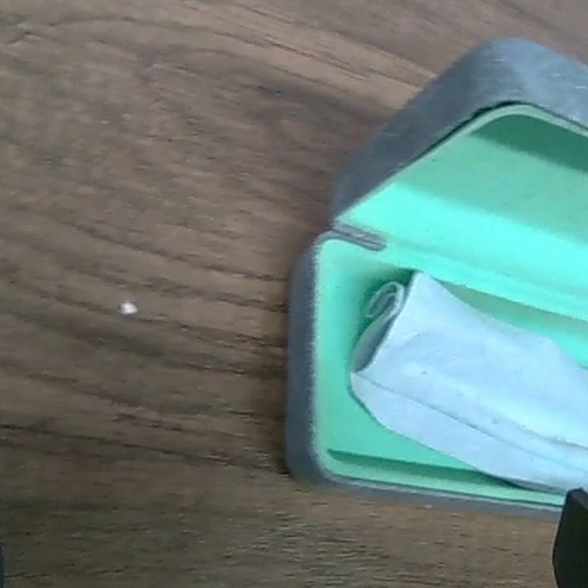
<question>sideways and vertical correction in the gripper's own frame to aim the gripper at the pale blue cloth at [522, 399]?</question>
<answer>72 mm right, then 38 mm down.</answer>
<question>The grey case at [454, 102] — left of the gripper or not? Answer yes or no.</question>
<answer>No.</answer>
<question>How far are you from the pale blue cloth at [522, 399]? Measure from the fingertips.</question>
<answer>Roughly 122 mm.</answer>
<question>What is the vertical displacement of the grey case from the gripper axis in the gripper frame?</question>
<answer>51 mm up.</answer>
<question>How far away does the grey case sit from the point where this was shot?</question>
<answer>Roughly 130 mm.</answer>
